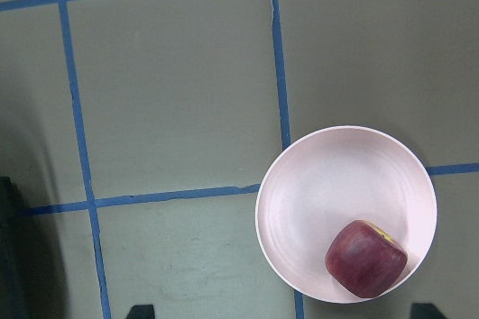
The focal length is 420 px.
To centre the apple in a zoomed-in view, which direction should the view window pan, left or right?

Right.

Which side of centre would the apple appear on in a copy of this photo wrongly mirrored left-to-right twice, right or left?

Right.

